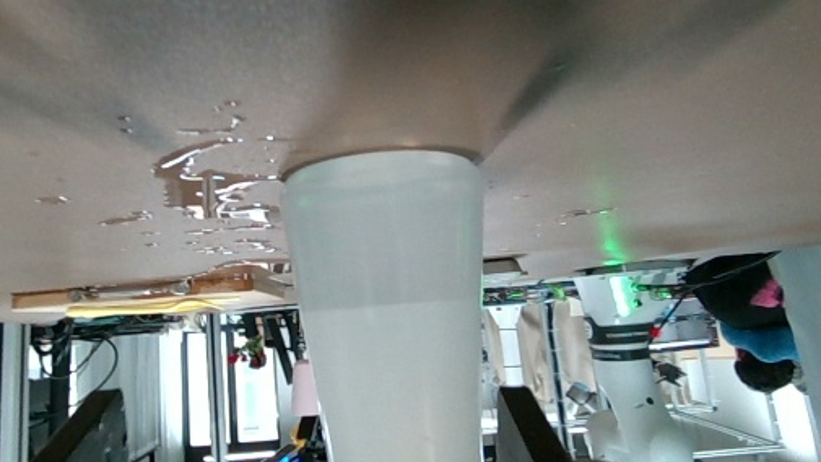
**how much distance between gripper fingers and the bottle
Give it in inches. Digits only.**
1.3

